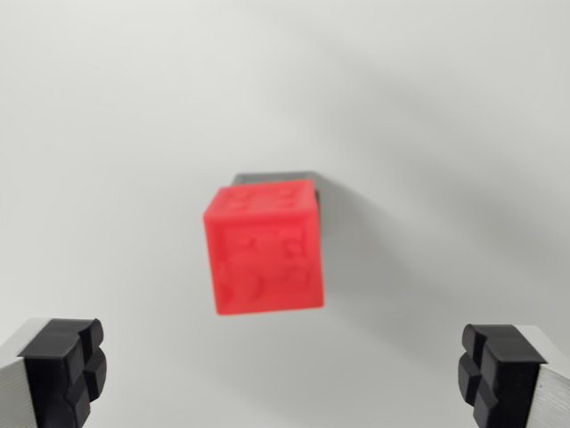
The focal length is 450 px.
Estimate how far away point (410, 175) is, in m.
0.310
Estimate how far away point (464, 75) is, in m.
0.292
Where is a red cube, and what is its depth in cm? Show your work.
Pixel: (264, 249)
Endpoints: (207, 251), (319, 242)
Size in pixels = √((319 - 207)² + (251 - 242)²) = 112 px
Actual size ≈ 5.3 cm
Depth = focal length · actual size / size in pixels = 450 · 5.3 / 112 = 21.3 cm
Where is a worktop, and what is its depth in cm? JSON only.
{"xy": [117, 116], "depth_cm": 30.1}
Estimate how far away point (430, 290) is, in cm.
33.4
